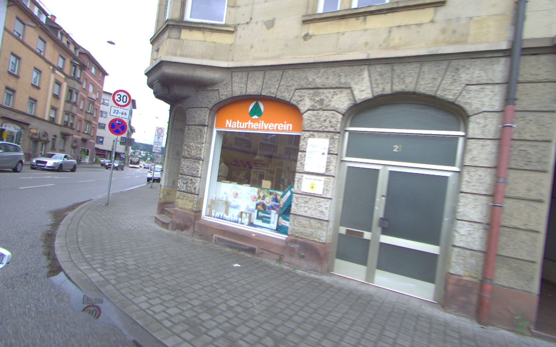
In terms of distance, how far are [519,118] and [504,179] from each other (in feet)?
2.81

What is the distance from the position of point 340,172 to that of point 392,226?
1271mm

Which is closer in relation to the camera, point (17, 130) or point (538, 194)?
point (538, 194)

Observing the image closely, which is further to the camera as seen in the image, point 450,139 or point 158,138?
point 158,138

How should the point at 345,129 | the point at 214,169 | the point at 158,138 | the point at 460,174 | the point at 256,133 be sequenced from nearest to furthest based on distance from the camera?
the point at 460,174 < the point at 345,129 < the point at 256,133 < the point at 214,169 < the point at 158,138

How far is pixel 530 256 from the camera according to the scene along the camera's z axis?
375cm

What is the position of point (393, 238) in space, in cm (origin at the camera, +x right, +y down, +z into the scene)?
(193, 93, 483)

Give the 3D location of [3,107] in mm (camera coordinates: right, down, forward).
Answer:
(-26020, -6674, 26924)

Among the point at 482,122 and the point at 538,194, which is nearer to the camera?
the point at 538,194

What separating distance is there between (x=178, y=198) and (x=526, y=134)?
6.51 m

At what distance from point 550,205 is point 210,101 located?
20.2 feet

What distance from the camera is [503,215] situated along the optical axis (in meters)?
3.89

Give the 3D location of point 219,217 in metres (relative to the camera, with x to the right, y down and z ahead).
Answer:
(-1.42, 0.84, 6.82)

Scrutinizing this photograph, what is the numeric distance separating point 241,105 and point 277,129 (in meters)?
1.08

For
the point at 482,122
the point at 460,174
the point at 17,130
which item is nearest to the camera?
the point at 482,122

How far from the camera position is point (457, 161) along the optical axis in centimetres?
439

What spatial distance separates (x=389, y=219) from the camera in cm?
490

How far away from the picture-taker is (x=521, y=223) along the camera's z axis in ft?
12.6

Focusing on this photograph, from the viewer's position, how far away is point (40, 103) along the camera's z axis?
1307 inches

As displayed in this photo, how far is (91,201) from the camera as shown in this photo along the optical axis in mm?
10878

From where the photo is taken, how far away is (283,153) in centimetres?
1368

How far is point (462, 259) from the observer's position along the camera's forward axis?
4119 mm

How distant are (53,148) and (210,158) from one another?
139 feet
